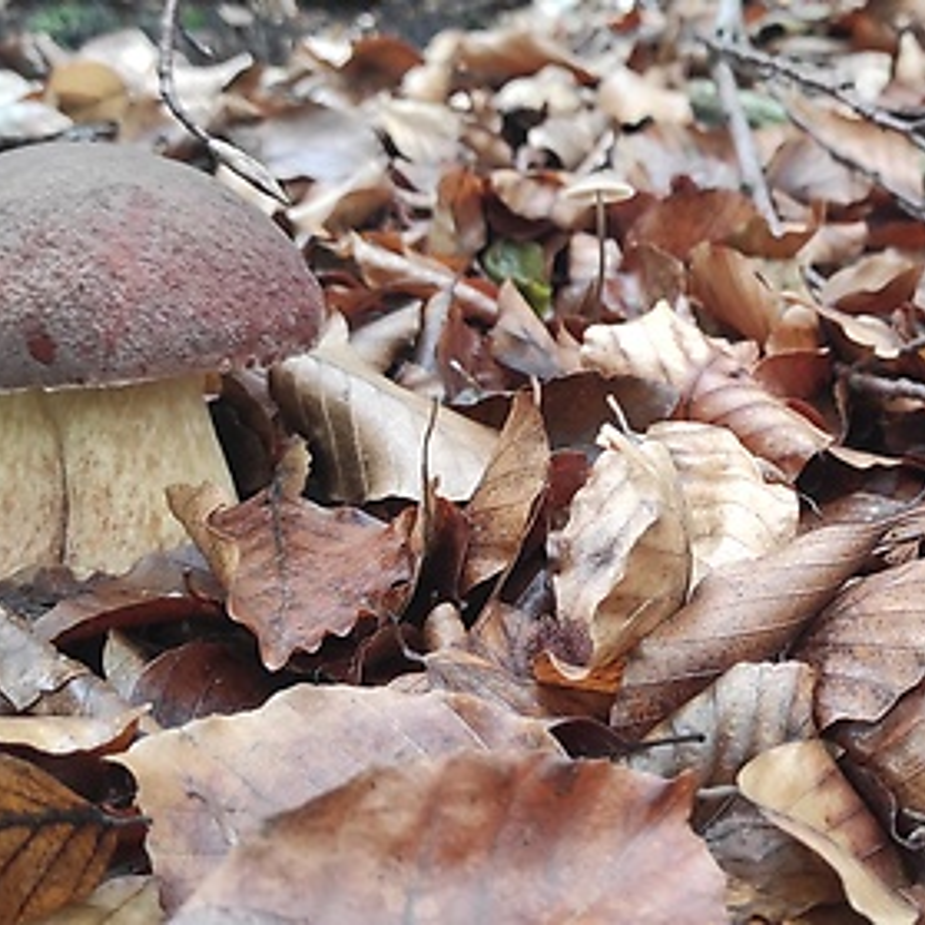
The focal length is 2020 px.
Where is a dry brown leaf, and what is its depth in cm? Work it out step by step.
Pixel: (293, 764)
Edges: (140, 807), (545, 724)
Apparent size = sqrt((545 - 140)^2 + (807 - 724)^2) = 413 px
Actual size ≈ 7.5 cm
Distance = focal length * actual size / apparent size = 2020 * 7.5 / 413 = 36.7 cm
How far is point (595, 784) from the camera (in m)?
0.336
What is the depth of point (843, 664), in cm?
41.9
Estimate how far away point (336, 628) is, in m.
0.434
